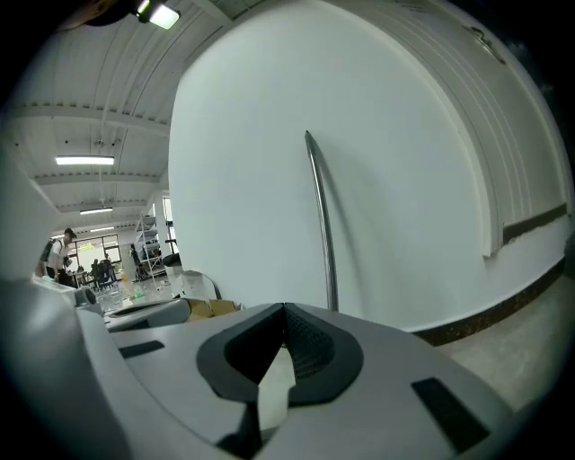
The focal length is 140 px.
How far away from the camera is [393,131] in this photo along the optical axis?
0.807 feet

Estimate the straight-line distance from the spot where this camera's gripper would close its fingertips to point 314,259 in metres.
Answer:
0.279

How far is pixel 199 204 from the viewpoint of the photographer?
57.1 cm

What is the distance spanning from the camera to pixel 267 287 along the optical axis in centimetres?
45.5

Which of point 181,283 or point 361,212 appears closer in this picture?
point 361,212

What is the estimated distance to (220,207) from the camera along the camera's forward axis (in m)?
0.505

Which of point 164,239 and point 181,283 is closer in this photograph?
point 181,283

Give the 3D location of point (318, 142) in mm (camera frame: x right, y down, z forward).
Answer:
(86, -242, 326)

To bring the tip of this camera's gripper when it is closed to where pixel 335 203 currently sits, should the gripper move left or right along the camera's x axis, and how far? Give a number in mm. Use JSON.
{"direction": "right", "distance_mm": 131}

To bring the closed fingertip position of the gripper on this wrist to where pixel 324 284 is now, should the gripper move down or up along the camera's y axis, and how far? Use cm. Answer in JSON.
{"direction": "down", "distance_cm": 10.0}

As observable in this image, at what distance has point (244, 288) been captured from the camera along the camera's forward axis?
0.503 metres

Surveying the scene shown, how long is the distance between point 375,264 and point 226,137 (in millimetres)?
678

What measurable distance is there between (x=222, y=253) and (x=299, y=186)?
1.350 ft

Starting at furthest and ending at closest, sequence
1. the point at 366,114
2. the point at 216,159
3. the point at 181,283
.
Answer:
the point at 181,283, the point at 216,159, the point at 366,114

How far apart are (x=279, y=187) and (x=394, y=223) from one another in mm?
322

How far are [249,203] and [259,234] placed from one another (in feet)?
0.355

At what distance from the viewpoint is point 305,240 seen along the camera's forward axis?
377 mm

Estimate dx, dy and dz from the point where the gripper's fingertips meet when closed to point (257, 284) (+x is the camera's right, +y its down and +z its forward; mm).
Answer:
(-101, 142, 366)

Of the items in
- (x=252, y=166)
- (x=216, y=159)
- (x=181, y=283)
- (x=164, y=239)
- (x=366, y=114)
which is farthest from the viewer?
(x=164, y=239)

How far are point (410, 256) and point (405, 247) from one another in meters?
0.028

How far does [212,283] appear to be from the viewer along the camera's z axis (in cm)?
59.6

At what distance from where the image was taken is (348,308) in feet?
1.140

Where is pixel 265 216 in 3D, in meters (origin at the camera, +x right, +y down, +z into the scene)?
(-0.067, -0.047, 0.420)

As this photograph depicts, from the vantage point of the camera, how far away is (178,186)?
666mm

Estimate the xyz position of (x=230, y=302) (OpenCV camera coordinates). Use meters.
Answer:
(-0.251, 0.317, 0.539)

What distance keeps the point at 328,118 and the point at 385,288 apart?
492 mm

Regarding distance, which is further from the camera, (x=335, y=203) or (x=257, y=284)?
(x=257, y=284)
